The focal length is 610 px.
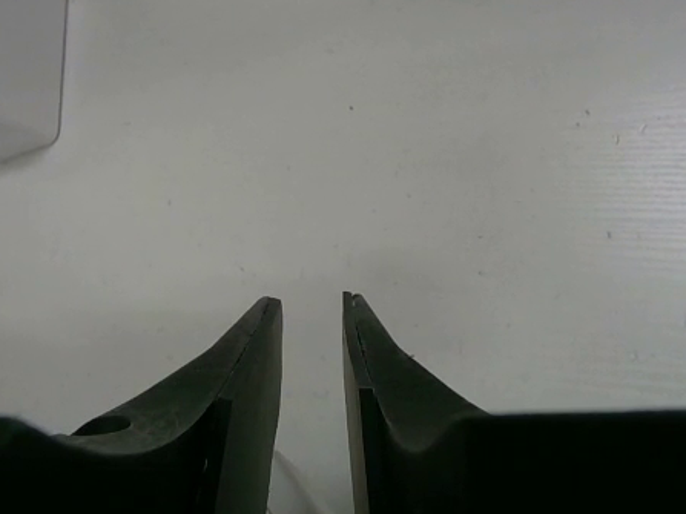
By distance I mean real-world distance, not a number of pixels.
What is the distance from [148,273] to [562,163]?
0.269 metres

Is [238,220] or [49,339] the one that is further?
[49,339]

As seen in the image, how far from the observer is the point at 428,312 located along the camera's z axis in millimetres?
306

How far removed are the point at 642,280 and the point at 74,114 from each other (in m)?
0.419

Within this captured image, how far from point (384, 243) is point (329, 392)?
0.085m

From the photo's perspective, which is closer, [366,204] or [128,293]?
[366,204]

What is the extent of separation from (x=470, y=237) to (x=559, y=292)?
50 mm

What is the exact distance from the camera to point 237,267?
369 millimetres

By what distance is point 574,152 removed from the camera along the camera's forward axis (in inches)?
11.08

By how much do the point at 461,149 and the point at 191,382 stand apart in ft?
0.802

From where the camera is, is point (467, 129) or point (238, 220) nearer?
point (467, 129)

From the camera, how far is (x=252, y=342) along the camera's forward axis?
11.4 cm

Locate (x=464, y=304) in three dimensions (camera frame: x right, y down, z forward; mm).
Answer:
(59, 23, 298)

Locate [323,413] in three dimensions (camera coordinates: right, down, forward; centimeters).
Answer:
(-1.1, 8.3, 32.7)

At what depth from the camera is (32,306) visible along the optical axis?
46.2 cm

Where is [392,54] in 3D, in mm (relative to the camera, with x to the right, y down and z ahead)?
(28, -114, 337)

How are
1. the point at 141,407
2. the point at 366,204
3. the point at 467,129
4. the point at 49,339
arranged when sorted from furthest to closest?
1. the point at 49,339
2. the point at 366,204
3. the point at 467,129
4. the point at 141,407

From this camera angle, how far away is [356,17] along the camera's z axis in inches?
13.86

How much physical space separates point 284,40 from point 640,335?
0.263 metres

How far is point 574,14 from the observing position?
290 millimetres

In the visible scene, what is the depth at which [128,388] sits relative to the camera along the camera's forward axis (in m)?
0.400

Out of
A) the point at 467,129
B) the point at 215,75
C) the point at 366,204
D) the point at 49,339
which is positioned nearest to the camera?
the point at 467,129

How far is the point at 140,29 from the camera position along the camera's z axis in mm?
447
